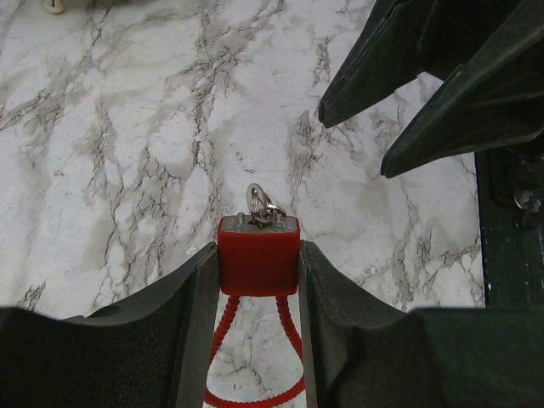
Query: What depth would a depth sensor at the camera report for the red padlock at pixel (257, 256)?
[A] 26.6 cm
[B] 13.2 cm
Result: B
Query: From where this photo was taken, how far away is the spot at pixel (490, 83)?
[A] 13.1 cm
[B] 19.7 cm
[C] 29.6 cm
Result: A
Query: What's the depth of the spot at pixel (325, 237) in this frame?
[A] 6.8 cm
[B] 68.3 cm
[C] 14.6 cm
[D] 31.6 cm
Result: D
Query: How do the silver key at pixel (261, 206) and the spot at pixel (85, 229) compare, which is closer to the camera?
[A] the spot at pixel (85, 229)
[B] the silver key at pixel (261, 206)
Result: B
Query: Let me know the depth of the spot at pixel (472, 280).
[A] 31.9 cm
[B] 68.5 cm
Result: A
